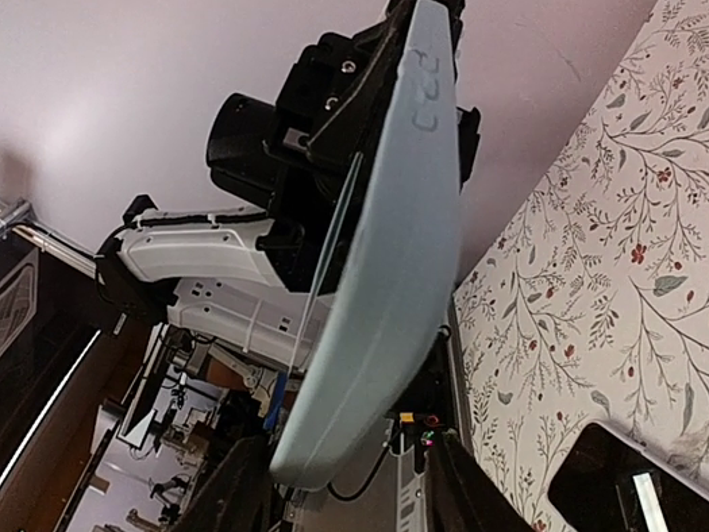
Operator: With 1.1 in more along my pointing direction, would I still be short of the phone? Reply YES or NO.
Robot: YES
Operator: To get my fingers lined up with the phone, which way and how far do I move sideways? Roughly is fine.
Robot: right 7 in
